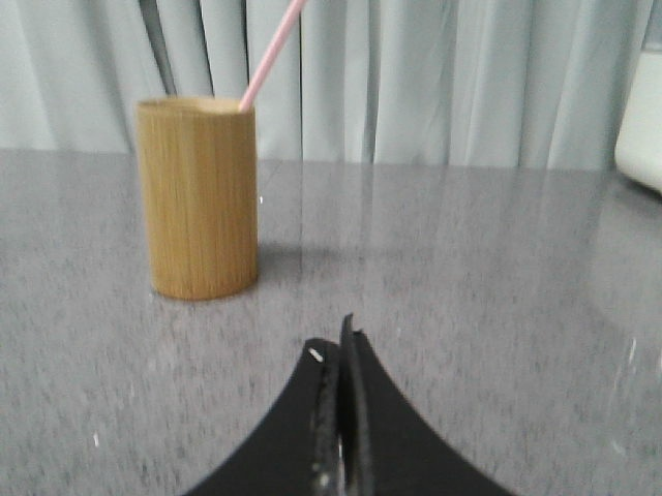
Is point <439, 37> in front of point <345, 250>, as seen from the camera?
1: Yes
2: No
2
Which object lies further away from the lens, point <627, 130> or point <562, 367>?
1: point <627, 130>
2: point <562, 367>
1
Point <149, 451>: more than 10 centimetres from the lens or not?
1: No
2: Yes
2
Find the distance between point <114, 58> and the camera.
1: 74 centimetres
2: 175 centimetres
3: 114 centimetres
1
